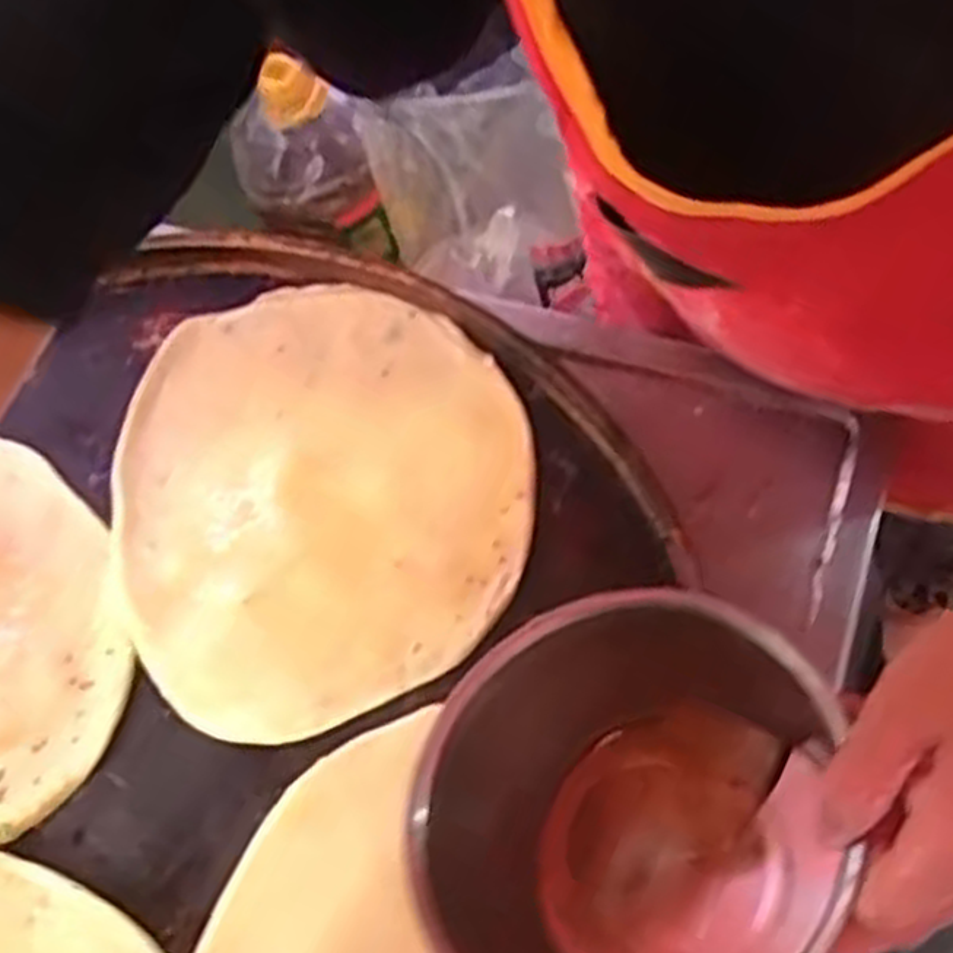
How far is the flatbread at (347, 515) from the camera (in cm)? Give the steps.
Edges: (304, 286), (304, 741)
Real size ≈ 24.0 cm
Size in pixels = 741 − 286 = 455 px
Focal length ≈ 1090 px
Depth = focal length × real size ÷ size in pixels = 1090 × 24.0 ÷ 455 = 57.5 cm
